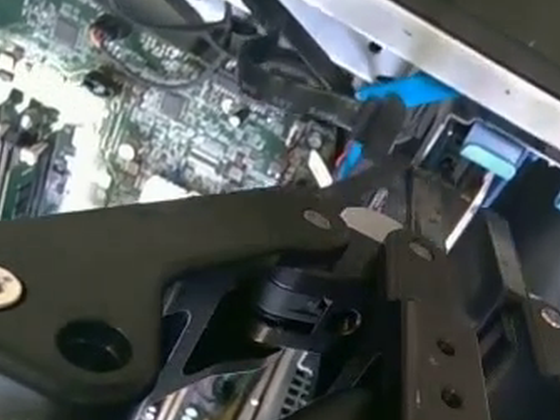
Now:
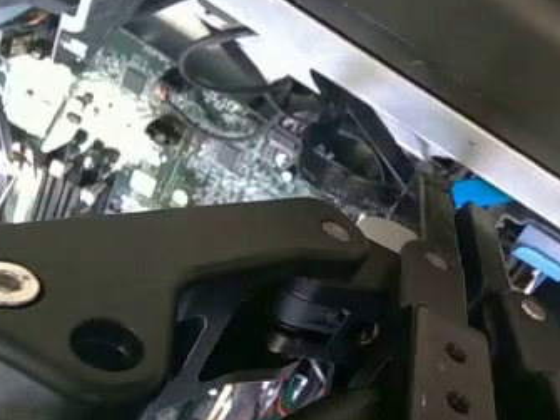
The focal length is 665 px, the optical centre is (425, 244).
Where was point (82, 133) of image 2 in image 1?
[17, 92]
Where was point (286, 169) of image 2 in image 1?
[233, 115]
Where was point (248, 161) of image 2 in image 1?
[193, 110]
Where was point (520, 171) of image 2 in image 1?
[465, 62]
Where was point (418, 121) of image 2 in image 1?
[355, 13]
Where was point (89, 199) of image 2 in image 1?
[30, 160]
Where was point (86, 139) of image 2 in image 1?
[22, 99]
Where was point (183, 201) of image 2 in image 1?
[129, 156]
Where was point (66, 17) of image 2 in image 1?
out of view
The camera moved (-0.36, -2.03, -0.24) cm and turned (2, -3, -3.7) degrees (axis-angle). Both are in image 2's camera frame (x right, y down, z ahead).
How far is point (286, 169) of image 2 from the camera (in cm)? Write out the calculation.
Match in image 1: (233, 115)
Lens distortion: small
Without the rotation = (233, 115) rotated by (-2, 3, 3.7) degrees = (279, 130)
Disparity in y = 130 - 169 = -39 px
Pixels from centre = 130 - 244 = -114 px
Depth = (focal length · move down - pixels from centre · move ahead) / disparity = (665 · (-2.03) - (-114) · (-0.24)) / (-39) = (-1349.95 - 27.36) / (-39) = -1377.31 / (-39) = 35.3 cm
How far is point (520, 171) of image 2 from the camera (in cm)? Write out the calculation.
Match in image 1: (465, 62)
Lens distortion: small
Without the rotation = (465, 62) rotated by (-2, 3, 3.7) degrees = (510, 90)
Disparity in y = 90 - 171 = -81 px
Pixels from centre = 90 - 244 = -154 px
Depth = (focal length · move down - pixels from centre · move ahead) / disparity = (665 · (-2.03) - (-154) · (-0.24)) / (-81) = (-1349.95 - 36.96) / (-81) = -1386.91 / (-81) = 17.1 cm
